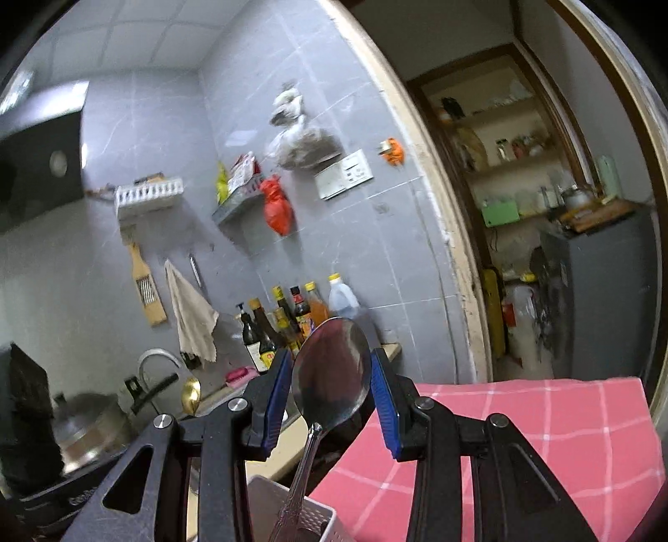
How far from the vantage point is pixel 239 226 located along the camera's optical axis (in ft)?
3.266

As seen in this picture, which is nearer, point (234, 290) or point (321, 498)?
point (321, 498)

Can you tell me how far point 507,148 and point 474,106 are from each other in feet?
1.232

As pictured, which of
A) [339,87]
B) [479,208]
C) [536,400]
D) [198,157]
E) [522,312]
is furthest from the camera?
[479,208]

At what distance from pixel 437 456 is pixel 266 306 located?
1.016 meters

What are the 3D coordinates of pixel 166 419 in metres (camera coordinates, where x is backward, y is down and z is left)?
(-0.064, 0.042, 0.054)

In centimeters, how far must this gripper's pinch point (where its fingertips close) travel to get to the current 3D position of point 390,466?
28.7

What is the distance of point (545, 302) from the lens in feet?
3.620

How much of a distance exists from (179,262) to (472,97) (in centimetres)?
201.9

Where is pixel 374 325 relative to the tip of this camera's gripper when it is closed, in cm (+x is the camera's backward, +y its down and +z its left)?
(-62.6, 6.8, -13.2)

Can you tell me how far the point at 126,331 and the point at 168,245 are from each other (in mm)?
334

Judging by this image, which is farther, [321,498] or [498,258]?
[498,258]

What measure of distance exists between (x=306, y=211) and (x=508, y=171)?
1.522 meters

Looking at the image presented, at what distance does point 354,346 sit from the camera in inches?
4.76

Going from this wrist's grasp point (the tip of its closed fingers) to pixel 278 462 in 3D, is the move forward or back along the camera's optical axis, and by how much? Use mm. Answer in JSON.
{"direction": "forward", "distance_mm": 262}

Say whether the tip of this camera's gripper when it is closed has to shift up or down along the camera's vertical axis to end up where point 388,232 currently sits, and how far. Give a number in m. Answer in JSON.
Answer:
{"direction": "up", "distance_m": 0.185}

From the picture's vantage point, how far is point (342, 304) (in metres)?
0.701

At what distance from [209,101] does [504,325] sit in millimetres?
2009

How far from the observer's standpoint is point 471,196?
140.9 cm

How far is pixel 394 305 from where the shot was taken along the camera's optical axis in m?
0.692

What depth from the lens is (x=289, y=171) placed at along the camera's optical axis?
749mm

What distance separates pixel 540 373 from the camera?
1.155 m

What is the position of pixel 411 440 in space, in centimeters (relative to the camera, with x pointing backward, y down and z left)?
(-6.6, 4.6, -2.5)

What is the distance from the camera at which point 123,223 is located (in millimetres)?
640

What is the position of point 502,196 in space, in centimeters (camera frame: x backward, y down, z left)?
(-133.8, -62.5, -114.5)

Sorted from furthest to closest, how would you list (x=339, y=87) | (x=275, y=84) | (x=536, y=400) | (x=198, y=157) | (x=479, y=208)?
(x=479, y=208), (x=198, y=157), (x=275, y=84), (x=339, y=87), (x=536, y=400)

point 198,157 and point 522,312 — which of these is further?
point 522,312
